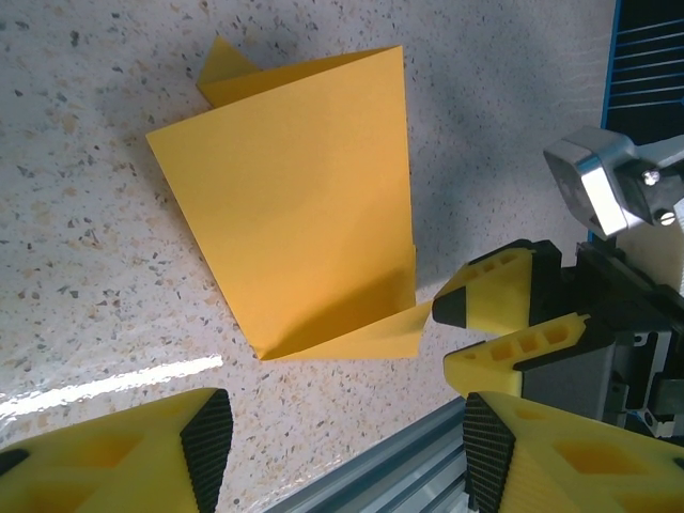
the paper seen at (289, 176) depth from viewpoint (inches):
6.0
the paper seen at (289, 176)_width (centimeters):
9.3
